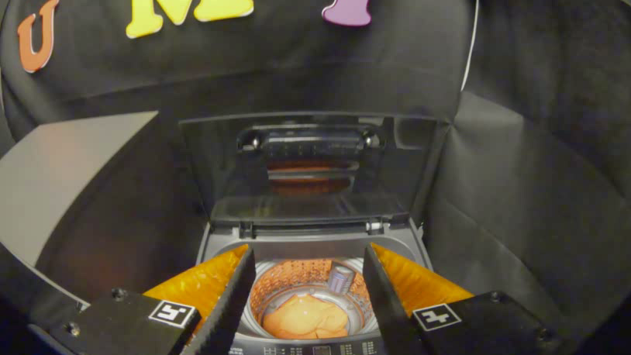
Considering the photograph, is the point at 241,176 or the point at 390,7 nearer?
the point at 241,176

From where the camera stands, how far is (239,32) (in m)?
0.495

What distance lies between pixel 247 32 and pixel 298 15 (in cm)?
13.7

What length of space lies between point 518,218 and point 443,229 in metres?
0.289

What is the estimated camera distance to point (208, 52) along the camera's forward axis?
1.695 ft

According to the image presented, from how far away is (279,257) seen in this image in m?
0.404

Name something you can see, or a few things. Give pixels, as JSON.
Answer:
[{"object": "washing machine", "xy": [310, 354]}]

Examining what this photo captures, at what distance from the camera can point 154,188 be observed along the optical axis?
339 millimetres

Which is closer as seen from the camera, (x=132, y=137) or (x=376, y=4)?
(x=132, y=137)

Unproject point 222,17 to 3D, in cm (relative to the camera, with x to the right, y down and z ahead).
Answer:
(-23.0, -43.4, 44.8)

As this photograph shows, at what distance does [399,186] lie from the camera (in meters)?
0.362

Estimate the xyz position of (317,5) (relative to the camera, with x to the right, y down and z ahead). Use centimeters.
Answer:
(0.4, -48.5, 47.5)

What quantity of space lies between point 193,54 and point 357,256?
0.650 m

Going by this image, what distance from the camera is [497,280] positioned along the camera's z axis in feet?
1.828

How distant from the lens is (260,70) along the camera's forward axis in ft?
1.929

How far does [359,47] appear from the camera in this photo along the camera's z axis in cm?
57.6

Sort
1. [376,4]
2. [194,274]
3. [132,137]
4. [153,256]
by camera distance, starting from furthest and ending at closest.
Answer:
[376,4], [153,256], [132,137], [194,274]

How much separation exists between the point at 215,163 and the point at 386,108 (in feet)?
1.714
